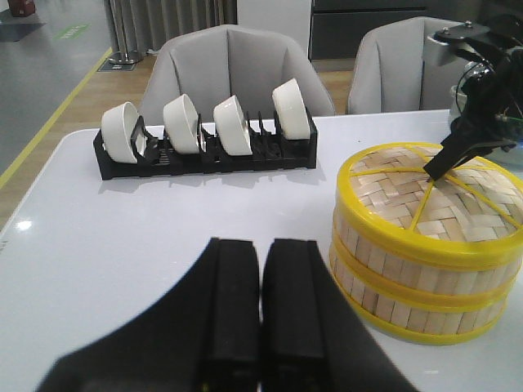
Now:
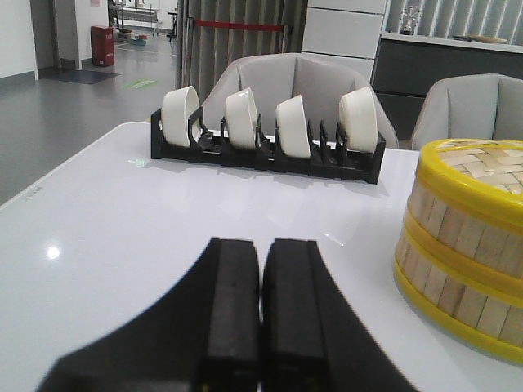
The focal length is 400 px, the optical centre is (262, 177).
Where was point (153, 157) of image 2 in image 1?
[104, 178]
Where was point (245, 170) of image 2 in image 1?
[195, 175]
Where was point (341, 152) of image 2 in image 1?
[281, 141]
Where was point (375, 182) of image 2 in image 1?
[314, 166]
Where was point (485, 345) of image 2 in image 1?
[398, 333]
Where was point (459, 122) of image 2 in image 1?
[390, 72]
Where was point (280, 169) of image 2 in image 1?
[227, 169]
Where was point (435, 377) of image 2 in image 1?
hidden
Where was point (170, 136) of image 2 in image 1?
[116, 156]
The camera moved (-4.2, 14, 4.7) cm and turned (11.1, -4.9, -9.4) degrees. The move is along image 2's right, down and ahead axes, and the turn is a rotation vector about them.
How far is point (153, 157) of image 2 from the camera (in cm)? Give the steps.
In image 1: (104, 178)
Lens distortion: small
Corrected for the turn = (104, 178) rotated by (-11.1, 4.9, 9.4) degrees = (136, 232)
Parallax in y = 232 - 157 = 75 px
Pixels from centre = 232 - 177 = 55 px
Depth = (focal length * move down - pixels from centre * move ahead) / parallax = (400 * 14 - 55 * 4.7) / 75 = (5600 - 258.5) / 75 = 5341.5 / 75 = 71.2 cm
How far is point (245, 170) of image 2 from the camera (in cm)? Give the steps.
In image 1: (195, 175)
Lens distortion: small
Corrected for the turn = (195, 175) rotated by (-11.1, 4.9, 9.4) degrees = (224, 244)
Parallax in y = 244 - 170 = 74 px
Pixels from centre = 244 - 177 = 67 px
Depth = (focal length * move down - pixels from centre * move ahead) / parallax = (400 * 14 - 67 * 4.7) / 74 = (5600 - 314.9) / 74 = 5285.1 / 74 = 71.4 cm
